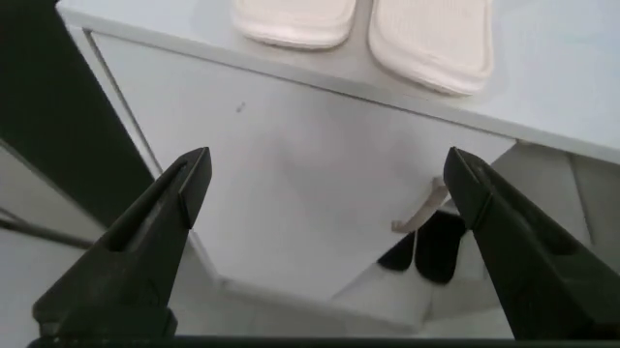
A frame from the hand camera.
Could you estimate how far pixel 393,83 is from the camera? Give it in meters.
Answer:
0.198
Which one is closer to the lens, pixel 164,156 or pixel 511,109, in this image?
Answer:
pixel 511,109
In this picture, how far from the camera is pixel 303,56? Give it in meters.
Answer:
0.200
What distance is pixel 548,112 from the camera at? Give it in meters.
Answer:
0.204
